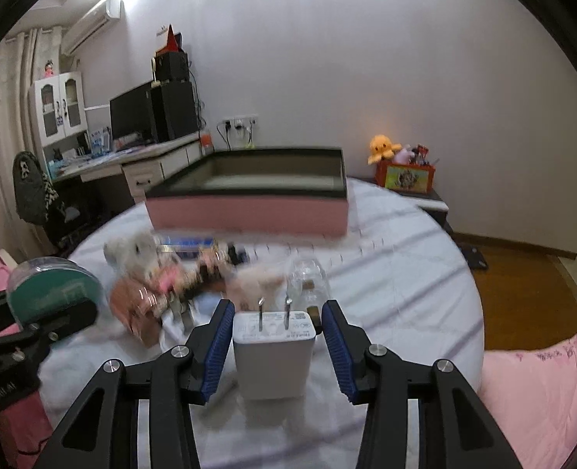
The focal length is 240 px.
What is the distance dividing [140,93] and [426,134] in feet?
6.036

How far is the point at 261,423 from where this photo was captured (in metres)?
0.101

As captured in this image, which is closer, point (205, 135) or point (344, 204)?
point (344, 204)

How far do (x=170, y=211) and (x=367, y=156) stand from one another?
4.174ft

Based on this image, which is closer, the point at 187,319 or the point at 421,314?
the point at 187,319

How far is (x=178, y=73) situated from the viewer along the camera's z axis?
1.060 m

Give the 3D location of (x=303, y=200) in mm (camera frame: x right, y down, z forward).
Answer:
(16, -36, 253)

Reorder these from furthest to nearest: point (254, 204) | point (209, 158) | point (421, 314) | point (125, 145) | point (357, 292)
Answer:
point (125, 145) → point (209, 158) → point (254, 204) → point (357, 292) → point (421, 314)

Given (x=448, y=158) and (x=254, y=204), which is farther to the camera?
(x=448, y=158)

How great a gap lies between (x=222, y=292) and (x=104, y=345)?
11.8 cm

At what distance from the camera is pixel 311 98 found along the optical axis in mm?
1204

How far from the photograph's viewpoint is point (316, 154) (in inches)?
17.27

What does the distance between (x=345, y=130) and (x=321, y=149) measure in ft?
3.204

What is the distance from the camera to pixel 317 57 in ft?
3.500

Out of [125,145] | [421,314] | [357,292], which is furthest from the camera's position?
[125,145]

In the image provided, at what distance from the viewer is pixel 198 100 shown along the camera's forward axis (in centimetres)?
131.1

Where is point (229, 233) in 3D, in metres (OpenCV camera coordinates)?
(-0.071, -0.001, 0.283)

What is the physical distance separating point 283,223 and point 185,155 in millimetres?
1201

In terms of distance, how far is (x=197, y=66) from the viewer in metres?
1.183

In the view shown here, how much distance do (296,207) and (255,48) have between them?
1.368 m

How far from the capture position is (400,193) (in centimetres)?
114.4

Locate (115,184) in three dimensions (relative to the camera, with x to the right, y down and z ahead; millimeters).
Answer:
(-1686, -520, 1862)

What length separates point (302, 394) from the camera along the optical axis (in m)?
0.112
